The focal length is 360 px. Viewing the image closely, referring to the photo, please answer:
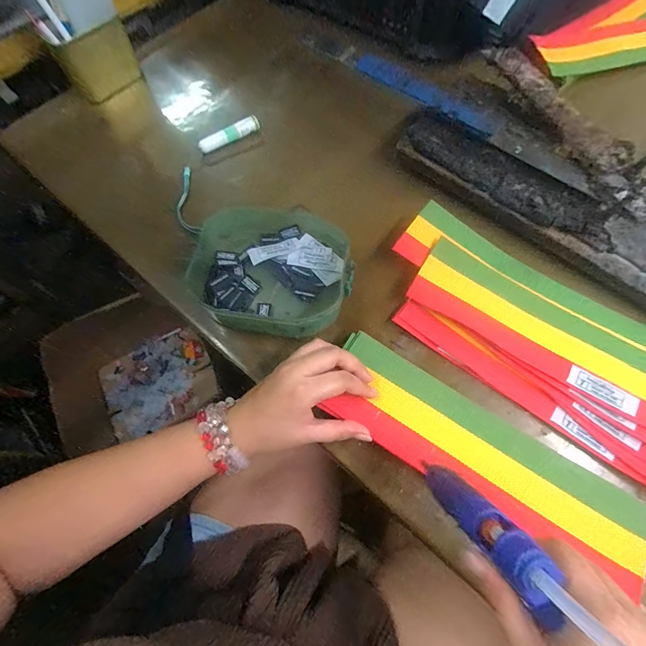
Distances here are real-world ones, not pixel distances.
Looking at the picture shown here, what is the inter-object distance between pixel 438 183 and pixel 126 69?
1.651 feet

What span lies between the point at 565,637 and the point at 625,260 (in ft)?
1.17

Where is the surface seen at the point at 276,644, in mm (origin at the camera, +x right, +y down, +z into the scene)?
(-36, 248, 281)

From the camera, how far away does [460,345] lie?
1.223 feet

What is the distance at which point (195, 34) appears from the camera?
2.110 ft

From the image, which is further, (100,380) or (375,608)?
(100,380)

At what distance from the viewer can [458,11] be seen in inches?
19.12

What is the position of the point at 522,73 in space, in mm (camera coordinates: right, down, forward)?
(233, -291, 425)

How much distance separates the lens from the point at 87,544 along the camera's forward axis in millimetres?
285

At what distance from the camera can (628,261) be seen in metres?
0.38

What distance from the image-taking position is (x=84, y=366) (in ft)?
3.53

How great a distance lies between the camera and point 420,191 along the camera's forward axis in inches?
16.99

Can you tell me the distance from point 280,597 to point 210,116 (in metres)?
0.76

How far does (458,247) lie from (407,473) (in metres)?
0.24

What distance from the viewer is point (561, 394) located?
0.34m

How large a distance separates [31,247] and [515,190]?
70.3cm

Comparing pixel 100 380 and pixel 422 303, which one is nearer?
pixel 422 303

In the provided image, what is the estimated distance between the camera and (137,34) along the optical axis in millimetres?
622

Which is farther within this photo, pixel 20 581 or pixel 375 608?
pixel 375 608

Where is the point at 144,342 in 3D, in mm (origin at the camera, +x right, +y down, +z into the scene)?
(-559, 61, 1137)

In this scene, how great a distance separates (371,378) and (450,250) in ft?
0.56

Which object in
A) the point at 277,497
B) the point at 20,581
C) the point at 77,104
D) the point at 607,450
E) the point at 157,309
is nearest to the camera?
the point at 20,581

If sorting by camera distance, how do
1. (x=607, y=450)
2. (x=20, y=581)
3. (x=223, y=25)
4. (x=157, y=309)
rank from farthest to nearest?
1. (x=157, y=309)
2. (x=223, y=25)
3. (x=607, y=450)
4. (x=20, y=581)
